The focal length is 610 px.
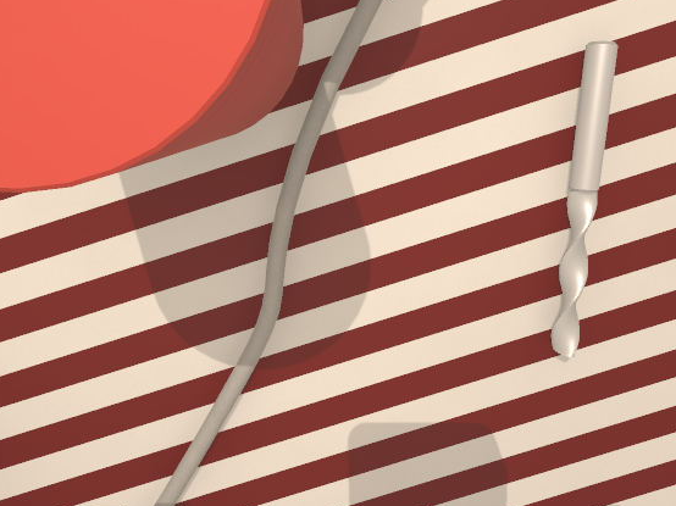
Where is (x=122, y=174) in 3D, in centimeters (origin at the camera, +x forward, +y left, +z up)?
(13.5, 4.7, 1.7)

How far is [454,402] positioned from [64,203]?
0.336 feet

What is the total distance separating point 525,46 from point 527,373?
0.08 m

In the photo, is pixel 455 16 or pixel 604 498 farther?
pixel 604 498

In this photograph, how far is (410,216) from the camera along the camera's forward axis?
14.0 centimetres

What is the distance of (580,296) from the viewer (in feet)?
0.48

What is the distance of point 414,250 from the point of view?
141 millimetres

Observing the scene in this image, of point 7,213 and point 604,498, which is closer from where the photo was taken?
point 7,213

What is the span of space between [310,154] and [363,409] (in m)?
0.06

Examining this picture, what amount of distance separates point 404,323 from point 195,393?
0.05m

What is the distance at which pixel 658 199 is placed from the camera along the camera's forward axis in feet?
0.46

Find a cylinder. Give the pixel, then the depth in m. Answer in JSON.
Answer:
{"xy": [112, 65], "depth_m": 0.049}

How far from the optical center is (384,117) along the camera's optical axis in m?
0.13

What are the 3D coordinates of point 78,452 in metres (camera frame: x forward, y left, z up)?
(0.150, 0.063, -0.049)

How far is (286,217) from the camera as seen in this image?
0.441 feet

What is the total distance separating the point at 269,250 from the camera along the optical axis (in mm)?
137

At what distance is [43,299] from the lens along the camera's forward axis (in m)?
0.14
